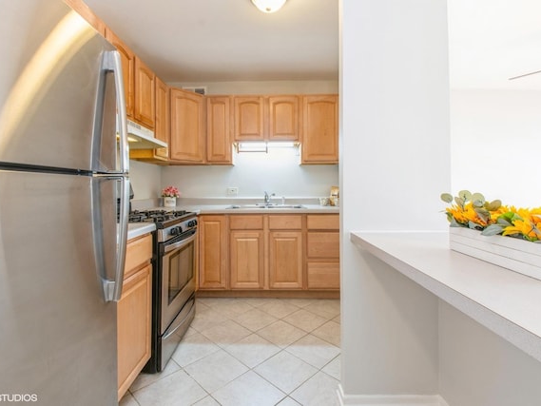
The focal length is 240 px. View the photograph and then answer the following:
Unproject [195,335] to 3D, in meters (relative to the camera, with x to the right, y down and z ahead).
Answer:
(-0.60, 1.04, 1.85)

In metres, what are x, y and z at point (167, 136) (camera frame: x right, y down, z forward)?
(-1.14, -0.73, 2.57)

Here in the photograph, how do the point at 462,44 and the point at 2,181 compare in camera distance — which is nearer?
the point at 2,181

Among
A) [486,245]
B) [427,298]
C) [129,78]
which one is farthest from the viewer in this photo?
[129,78]

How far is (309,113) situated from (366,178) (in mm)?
1839

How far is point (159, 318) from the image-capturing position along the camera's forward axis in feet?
4.74

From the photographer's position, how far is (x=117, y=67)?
0.91 m

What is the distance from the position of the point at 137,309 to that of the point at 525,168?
490 centimetres

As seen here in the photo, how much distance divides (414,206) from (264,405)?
1287 mm

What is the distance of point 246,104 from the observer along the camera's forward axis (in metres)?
2.78

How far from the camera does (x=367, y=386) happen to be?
3.87 feet

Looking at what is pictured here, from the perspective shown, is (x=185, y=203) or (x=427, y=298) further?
(x=185, y=203)

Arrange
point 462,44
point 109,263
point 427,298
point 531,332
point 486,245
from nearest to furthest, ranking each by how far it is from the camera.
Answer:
point 531,332 < point 486,245 < point 109,263 < point 427,298 < point 462,44

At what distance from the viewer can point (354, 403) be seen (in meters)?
1.17

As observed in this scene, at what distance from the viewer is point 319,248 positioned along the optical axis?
2.51m

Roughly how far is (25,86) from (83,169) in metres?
0.27

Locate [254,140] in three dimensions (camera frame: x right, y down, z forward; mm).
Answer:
(-198, -745, 2795)

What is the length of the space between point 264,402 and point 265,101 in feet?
8.93

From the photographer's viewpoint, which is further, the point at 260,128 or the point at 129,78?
the point at 260,128

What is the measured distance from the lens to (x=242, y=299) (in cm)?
252

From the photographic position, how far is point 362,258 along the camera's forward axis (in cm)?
119

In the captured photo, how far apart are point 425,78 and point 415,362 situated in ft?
4.60

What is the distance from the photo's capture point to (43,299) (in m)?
0.67
